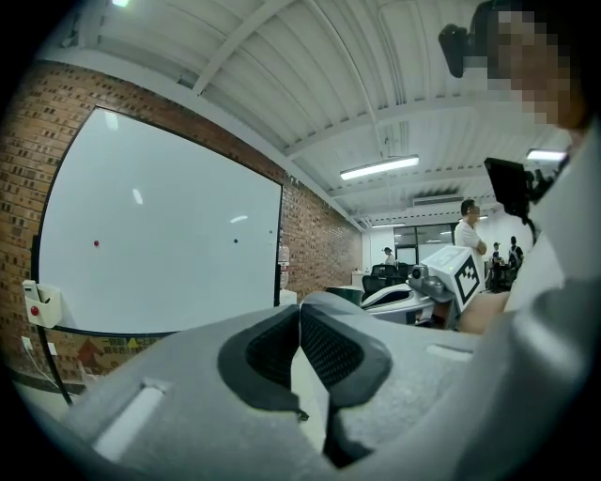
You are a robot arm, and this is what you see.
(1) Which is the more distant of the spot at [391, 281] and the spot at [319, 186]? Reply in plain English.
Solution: Of the spot at [391, 281] and the spot at [319, 186], the camera is farther from the spot at [319, 186].
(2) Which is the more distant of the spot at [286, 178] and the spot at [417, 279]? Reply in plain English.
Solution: Of the spot at [286, 178] and the spot at [417, 279], the camera is farther from the spot at [286, 178].
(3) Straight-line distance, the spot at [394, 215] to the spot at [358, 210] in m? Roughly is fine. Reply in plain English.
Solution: Going straight from the spot at [394, 215] to the spot at [358, 210] covers 1.2 metres.
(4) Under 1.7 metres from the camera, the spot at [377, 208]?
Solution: no
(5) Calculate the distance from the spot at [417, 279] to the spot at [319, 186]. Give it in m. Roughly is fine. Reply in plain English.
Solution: The distance of the spot at [417, 279] from the spot at [319, 186] is about 3.1 metres.
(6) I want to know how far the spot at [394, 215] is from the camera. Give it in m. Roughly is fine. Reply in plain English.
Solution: The spot at [394, 215] has a depth from the camera of 3.9 metres.
